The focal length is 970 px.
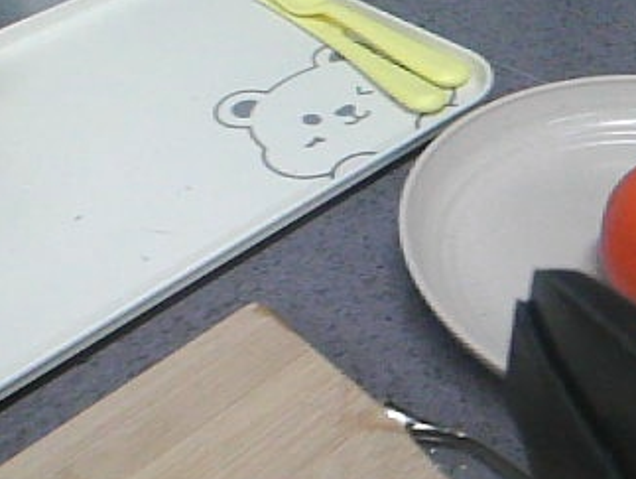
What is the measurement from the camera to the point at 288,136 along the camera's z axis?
0.48 metres

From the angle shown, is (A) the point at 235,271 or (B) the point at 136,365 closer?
(B) the point at 136,365

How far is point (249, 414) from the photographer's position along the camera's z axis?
343mm

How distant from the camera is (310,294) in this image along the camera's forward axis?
1.334 feet

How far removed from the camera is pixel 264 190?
17.72 inches

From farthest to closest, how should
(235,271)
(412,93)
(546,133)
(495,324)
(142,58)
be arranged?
(142,58), (412,93), (546,133), (235,271), (495,324)

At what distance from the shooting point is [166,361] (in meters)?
0.36

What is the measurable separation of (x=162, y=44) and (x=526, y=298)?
47.1 cm

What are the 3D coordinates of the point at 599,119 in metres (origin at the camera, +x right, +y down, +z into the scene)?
(0.126, -0.055, 0.451)

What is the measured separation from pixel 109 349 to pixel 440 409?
0.13 metres

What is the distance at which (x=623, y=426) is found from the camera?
0.309ft

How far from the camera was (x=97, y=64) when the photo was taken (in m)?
0.55

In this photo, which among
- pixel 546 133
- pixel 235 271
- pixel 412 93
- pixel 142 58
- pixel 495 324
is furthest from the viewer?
pixel 142 58

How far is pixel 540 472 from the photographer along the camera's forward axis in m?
0.12

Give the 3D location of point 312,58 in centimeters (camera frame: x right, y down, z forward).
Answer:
(-0.3, -10.0, 53.2)

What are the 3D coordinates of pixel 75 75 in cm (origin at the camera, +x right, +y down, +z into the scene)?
(-13.7, -9.2, 53.5)

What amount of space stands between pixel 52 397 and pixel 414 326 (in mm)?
142

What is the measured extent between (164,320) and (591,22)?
0.30 metres

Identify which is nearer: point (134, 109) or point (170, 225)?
point (170, 225)

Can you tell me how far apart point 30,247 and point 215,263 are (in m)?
0.09

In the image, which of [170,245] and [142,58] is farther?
[142,58]

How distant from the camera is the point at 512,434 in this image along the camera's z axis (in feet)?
1.16

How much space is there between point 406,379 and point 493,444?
0.129 feet
